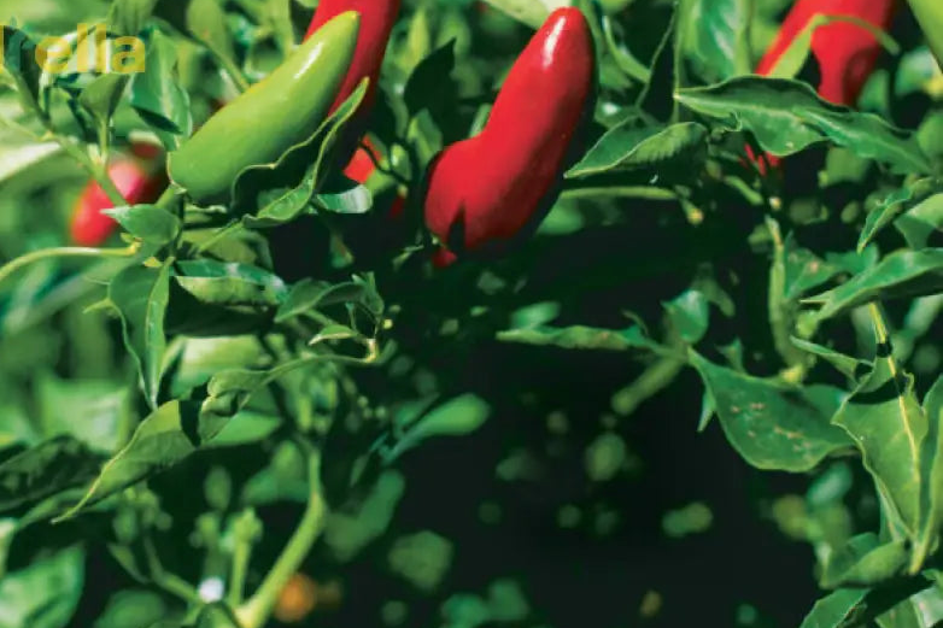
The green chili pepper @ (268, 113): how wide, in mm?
Somewhere near 15 millimetres.
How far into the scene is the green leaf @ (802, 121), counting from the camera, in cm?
About 47.9 centimetres.
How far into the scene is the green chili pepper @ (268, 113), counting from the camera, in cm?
45.8 centimetres.
